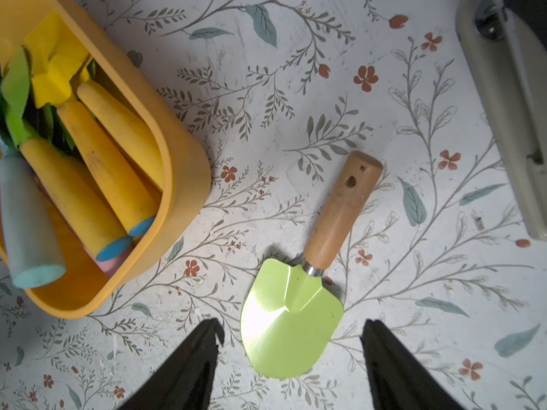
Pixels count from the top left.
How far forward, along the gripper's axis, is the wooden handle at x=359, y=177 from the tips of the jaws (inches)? 2.8 inches
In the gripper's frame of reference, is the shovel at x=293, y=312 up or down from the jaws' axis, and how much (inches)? 2.9 inches down
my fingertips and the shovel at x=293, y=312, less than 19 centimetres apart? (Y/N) Y
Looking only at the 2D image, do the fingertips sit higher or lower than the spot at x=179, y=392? higher
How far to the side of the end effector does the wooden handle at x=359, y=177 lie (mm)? 39 millimetres to the right
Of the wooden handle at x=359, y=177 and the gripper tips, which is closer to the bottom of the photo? the gripper tips
